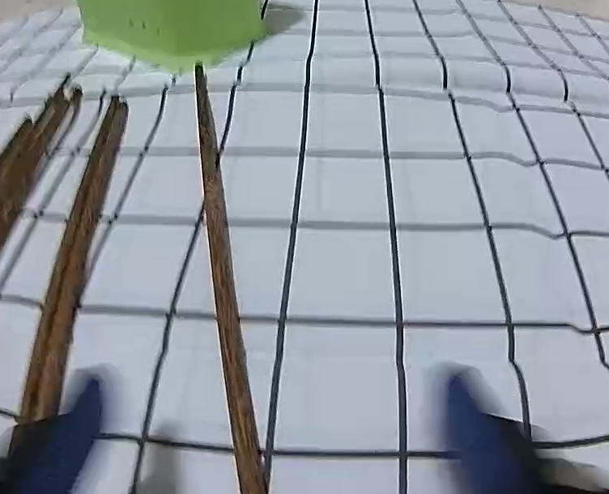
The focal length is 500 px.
Prompt: What's the camera's distance to the spot at 322,449?
Response: Somewhere near 0.139 meters.

Prompt: Does the camera see the spot at 203,441 at a greater distance than the spot at 591,235? Answer yes or no.
Response: No.

Prompt: Estimate how far from the lens the spot at 562,152 is.
Response: It's roughly 0.231 meters from the lens.

Prompt: Between the spot at 180,382 and the spot at 241,236, which is further from where the shot was taken?
Response: The spot at 241,236, it's more distant.

Prompt: i need the depth for the spot at 121,73
Response: Somewhere near 0.293 meters.

Prompt: Between the spot at 562,152 and the spot at 241,236, what's the distance?
Response: They're about 0.169 meters apart.

